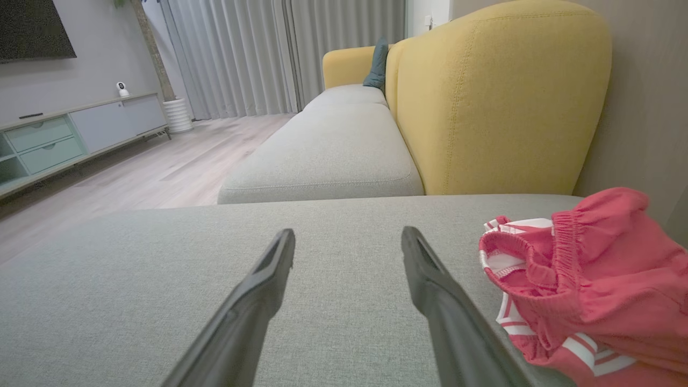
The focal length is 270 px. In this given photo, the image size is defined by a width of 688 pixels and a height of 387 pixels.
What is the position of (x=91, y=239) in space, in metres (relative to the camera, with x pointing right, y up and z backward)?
(-0.454, -0.045, -0.461)

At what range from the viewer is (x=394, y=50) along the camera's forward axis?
1776 millimetres

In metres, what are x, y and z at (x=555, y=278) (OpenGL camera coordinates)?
(0.166, -0.050, -0.203)

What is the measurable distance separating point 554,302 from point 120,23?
4.020m

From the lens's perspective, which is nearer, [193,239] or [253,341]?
[253,341]

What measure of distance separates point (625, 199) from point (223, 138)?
298.3 cm

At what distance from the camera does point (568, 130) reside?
1.647ft

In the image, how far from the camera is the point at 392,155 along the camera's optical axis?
761mm

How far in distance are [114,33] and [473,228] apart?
149.86 inches

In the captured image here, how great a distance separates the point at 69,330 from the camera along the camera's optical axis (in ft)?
0.932

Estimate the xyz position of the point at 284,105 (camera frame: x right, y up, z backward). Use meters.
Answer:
(-0.844, 1.540, -3.699)

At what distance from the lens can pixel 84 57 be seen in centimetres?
224.8

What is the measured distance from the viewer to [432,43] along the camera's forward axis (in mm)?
682

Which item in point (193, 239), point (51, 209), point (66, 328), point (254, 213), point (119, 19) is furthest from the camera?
point (119, 19)

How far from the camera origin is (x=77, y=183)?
6.334 ft

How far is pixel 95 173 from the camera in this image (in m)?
2.079

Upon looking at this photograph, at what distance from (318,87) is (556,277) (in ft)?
12.566

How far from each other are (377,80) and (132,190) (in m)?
2.001

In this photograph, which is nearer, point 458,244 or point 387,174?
point 458,244

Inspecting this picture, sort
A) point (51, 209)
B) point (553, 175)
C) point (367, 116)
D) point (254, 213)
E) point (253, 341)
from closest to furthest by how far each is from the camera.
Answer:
point (253, 341) → point (254, 213) → point (553, 175) → point (367, 116) → point (51, 209)

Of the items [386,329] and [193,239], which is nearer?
[386,329]

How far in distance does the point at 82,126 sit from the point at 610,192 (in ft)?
9.590

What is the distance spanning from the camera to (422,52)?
0.795 meters
